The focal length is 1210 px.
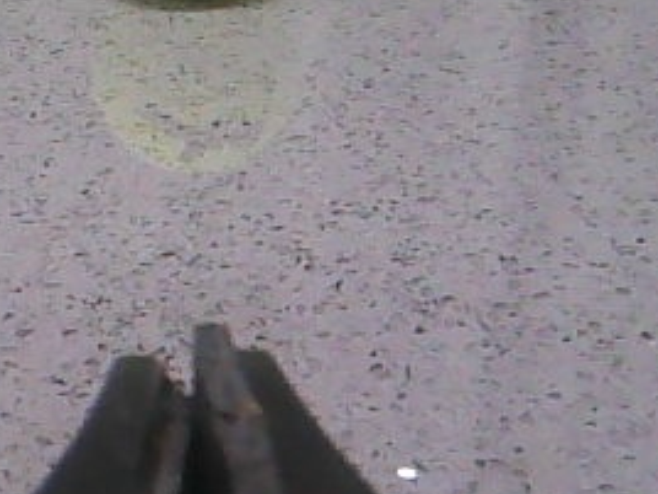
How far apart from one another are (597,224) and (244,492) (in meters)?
0.18

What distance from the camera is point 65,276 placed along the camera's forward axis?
230mm

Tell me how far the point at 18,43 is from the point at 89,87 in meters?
0.04

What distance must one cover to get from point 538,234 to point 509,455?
6.4cm

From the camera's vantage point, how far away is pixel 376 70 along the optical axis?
0.31 metres

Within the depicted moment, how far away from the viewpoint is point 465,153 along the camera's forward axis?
27.6cm

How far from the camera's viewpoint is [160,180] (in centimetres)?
26.1

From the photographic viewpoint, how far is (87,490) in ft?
0.28

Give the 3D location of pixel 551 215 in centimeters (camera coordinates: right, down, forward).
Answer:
(4.5, -0.7, 25.4)

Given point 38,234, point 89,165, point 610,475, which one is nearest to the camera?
point 610,475

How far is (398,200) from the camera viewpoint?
258 mm

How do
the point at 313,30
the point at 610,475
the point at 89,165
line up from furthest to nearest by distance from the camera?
1. the point at 313,30
2. the point at 89,165
3. the point at 610,475

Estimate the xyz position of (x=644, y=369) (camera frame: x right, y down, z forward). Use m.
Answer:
(0.052, 0.020, 0.215)

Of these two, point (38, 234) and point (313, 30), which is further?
point (313, 30)

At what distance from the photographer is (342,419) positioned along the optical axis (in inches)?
7.91

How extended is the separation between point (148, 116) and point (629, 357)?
0.13m

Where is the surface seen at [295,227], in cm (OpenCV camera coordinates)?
(-0.7, -0.4, 24.7)

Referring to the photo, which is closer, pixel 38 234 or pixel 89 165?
pixel 38 234

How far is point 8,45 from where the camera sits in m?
0.32

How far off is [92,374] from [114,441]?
116 mm

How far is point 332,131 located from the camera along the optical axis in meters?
0.28

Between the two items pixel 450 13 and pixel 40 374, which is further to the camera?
pixel 450 13

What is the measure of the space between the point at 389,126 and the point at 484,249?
0.05 meters
